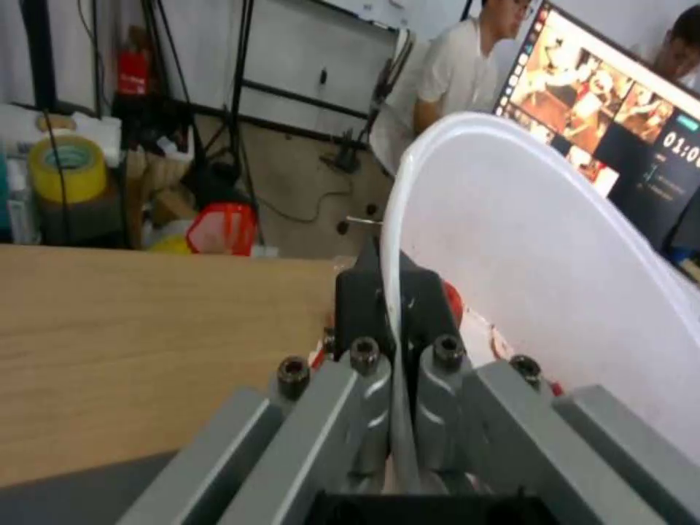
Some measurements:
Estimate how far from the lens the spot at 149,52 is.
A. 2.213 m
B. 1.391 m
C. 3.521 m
A
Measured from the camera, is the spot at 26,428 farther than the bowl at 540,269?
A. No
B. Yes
B
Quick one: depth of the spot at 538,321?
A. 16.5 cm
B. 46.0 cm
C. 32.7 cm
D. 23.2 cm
D
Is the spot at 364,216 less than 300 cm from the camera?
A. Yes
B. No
A
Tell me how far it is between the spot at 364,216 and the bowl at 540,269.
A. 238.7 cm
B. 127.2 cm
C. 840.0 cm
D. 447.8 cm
A
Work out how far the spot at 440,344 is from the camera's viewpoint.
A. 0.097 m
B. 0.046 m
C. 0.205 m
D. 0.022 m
A
